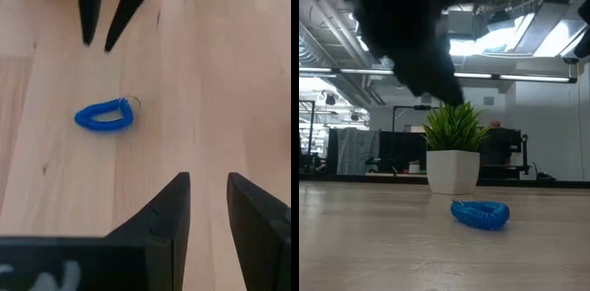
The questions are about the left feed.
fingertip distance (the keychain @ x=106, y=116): 19.8 cm
